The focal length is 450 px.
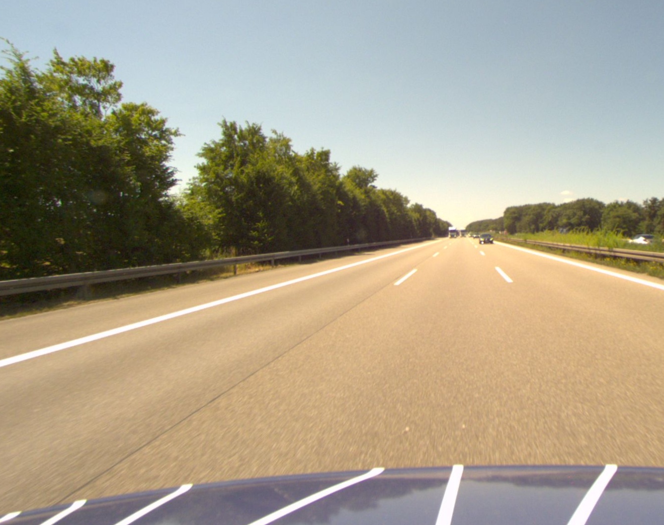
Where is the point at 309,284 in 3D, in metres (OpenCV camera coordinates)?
(-0.55, 0.75, 16.81)

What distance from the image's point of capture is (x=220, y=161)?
96.3ft

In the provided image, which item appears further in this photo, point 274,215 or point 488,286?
point 274,215

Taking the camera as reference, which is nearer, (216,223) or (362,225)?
(216,223)

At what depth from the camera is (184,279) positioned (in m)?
21.5

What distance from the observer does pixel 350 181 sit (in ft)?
166

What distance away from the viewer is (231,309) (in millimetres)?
11901

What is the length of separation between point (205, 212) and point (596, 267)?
60.7 feet

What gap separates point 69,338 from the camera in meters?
9.62

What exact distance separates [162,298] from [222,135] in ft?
57.2

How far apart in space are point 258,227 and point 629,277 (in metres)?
20.2

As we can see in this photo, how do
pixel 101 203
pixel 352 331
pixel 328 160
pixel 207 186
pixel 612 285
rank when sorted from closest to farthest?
1. pixel 352 331
2. pixel 612 285
3. pixel 101 203
4. pixel 207 186
5. pixel 328 160

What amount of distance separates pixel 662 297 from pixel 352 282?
33.2 feet

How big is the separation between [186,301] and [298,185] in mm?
20120

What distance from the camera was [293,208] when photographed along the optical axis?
1264 inches

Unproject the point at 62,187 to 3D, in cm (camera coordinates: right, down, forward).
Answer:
(-781, -236, 1670)

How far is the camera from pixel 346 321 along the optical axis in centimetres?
909

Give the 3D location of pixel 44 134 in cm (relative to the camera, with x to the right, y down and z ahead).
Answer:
(-790, -378, 1588)

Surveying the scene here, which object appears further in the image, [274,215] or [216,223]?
[274,215]

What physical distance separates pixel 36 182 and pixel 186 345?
10.3m

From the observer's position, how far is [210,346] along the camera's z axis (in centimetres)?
789

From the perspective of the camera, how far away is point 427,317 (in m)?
8.87

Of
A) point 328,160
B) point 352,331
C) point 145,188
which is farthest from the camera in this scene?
point 328,160
